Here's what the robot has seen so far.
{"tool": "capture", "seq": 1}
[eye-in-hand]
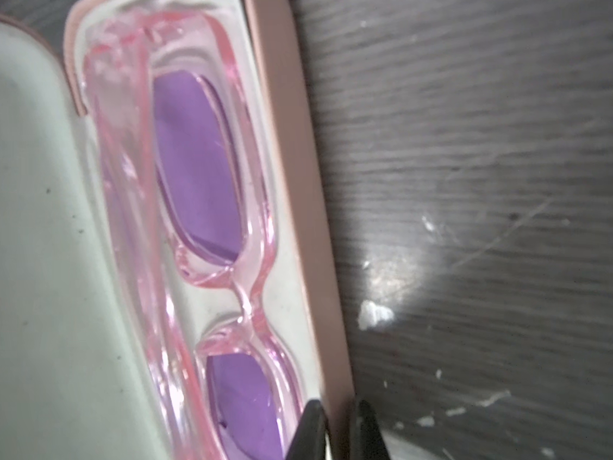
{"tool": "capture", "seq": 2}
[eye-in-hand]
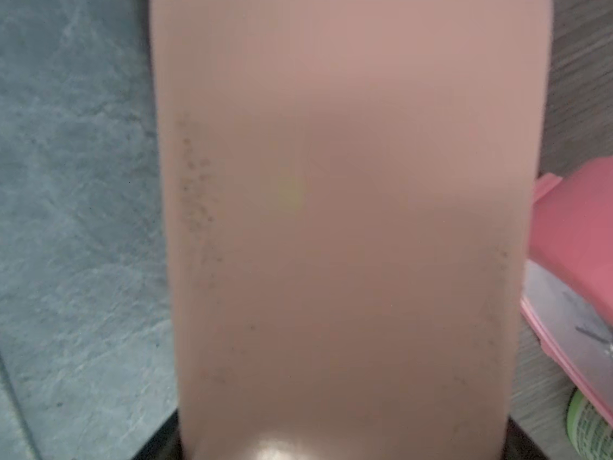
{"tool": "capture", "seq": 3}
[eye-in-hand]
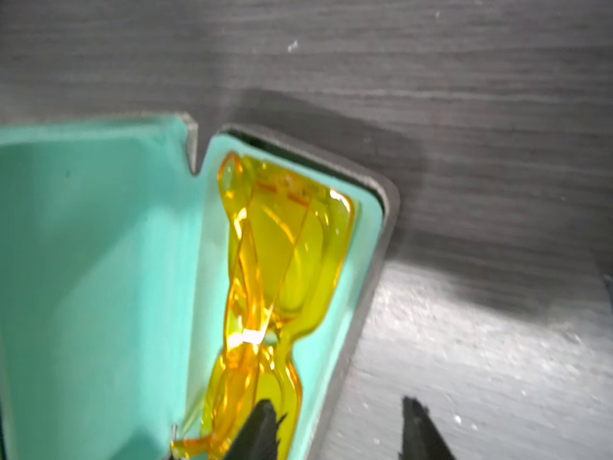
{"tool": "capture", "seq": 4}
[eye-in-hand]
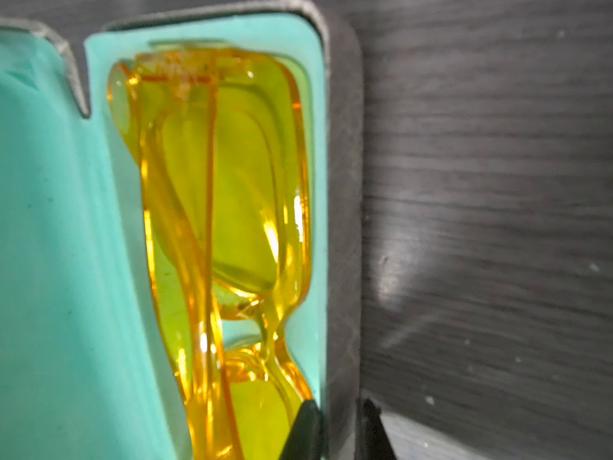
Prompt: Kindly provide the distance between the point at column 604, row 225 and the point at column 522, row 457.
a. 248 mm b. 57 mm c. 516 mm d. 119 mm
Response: b.

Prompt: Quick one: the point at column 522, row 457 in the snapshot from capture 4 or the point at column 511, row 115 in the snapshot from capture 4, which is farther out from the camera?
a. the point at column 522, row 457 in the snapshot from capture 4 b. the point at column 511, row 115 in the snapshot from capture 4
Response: a.

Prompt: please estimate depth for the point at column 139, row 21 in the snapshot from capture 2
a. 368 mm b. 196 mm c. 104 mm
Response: c.

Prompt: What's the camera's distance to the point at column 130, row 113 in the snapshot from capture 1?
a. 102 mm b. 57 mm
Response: a.

